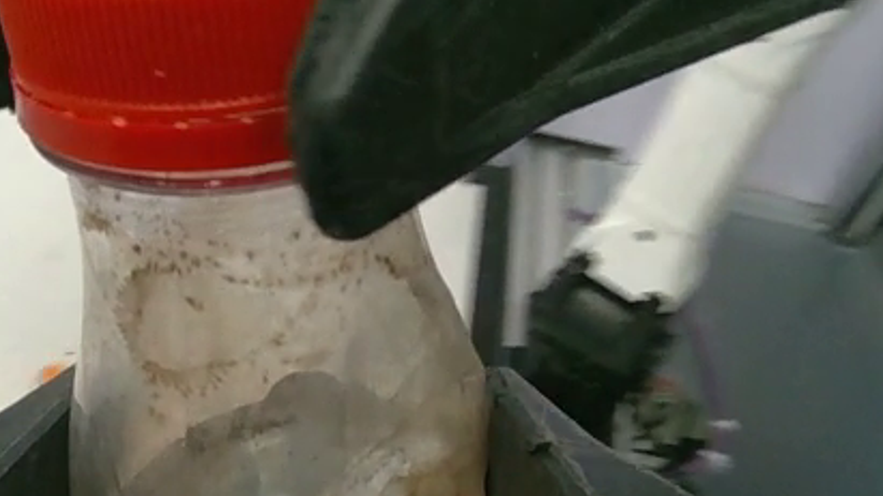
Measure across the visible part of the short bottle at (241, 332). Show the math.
Physical span ≈ 4.5 cm
Endpoints: (78, 357), (452, 300)
Span in pixels = √((452 - 78)² + (357 - 300)²) = 378 px
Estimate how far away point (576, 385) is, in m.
0.592
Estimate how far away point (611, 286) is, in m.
0.535
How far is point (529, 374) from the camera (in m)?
0.630
